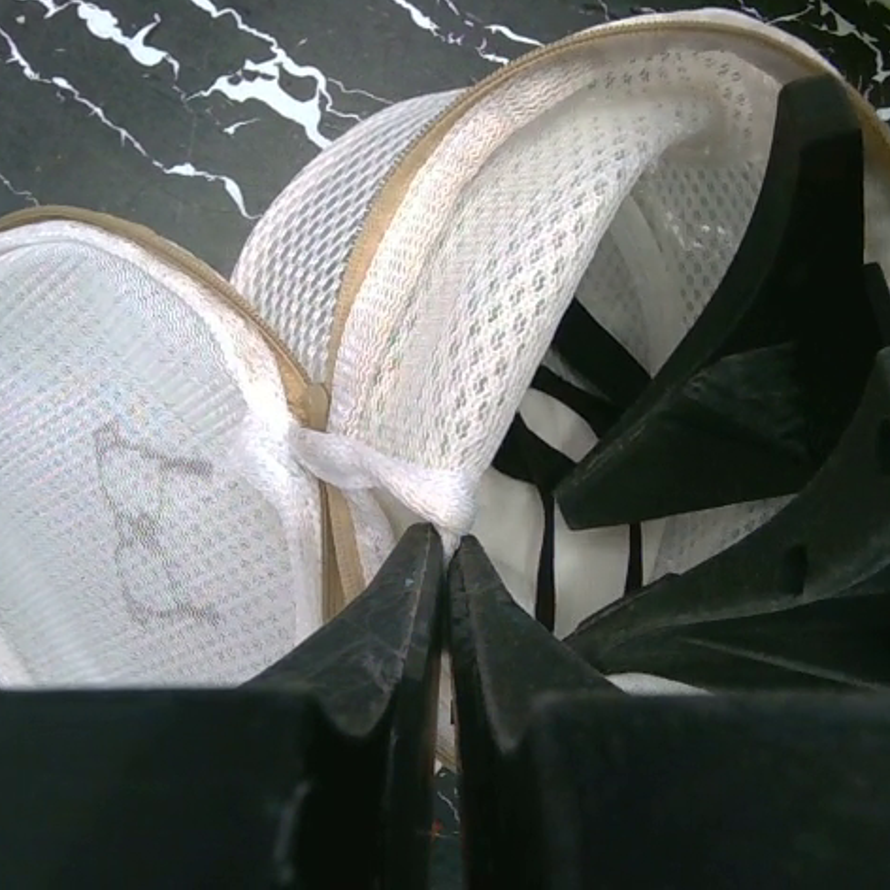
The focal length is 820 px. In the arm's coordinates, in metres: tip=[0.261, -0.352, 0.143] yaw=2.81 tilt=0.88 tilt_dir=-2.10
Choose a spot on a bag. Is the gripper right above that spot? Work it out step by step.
Bag: at (195, 432)
Spot straight below the gripper: (362, 495)
Gap right in the image ≈ -0.046 m
Gap up in the image ≈ 0.021 m
Image right, in the arm's axes = (cos(yaw), sin(yaw)) = (cos(2.81), sin(2.81)) = (-0.946, 0.326)
Image up, in the arm's axes = (-sin(yaw), cos(yaw)) = (-0.326, -0.946)
Move = gap right · image right + gap up · image up = -0.046 · (-0.946, 0.326) + 0.021 · (-0.326, -0.946) = (0.037, -0.035) m
Goal = tip + move = (0.261, -0.352) + (0.037, -0.035) = (0.298, -0.387) m
Distance to move = √(0.037² + (-0.035)²) = 0.051 m
Lined up (within 0.02 m)? 0.051 ≥ 0.02, so no
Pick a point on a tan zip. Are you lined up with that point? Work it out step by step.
Tan zip: at (395, 183)
Spot straight below the gripper: (362, 495)
Gap right in the image ≈ -0.008 m (measured parallel to the ground, though from here the point appears right of the landing spot)
Gap up in the image ≈ 0.069 m
Image right, in the arm's axes = (cos(yaw), sin(yaw)) = (cos(2.81), sin(2.81)) = (-0.946, 0.326)
Image up, in the arm's axes = (-sin(yaw), cos(yaw)) = (-0.326, -0.946)
Move = gap right · image right + gap up · image up = -0.008 · (-0.946, 0.326) + 0.069 · (-0.326, -0.946) = (-0.015, -0.068) m
Goal = tip + move = (0.261, -0.352) + (-0.015, -0.068) = (0.246, -0.420) m
Distance to move = √((-0.015)² + (-0.068)²) = 0.070 m
Lined up (within 0.02 m)? 0.070 ≥ 0.02, so no
